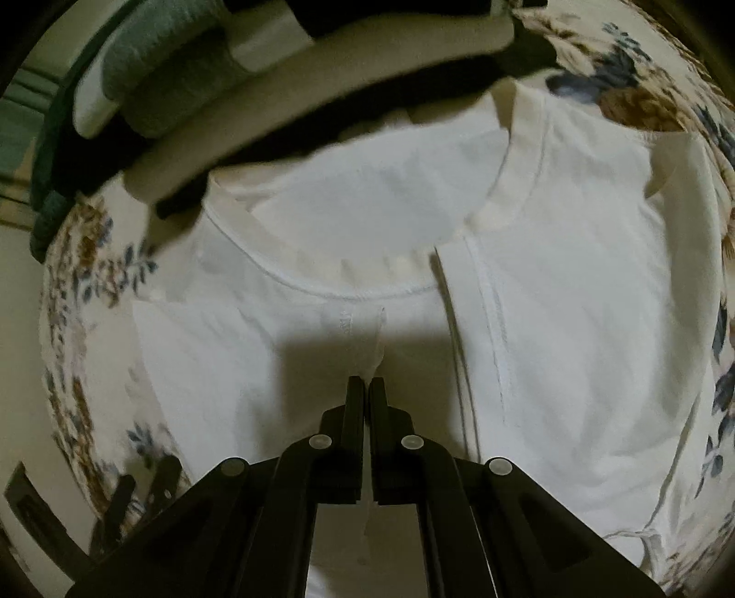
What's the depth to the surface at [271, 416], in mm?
128
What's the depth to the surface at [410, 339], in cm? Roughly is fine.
12
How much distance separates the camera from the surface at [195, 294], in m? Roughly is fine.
0.14
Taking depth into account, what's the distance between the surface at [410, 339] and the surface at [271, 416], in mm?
77
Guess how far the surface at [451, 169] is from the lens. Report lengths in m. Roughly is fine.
0.12
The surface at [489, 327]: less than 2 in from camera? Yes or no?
no
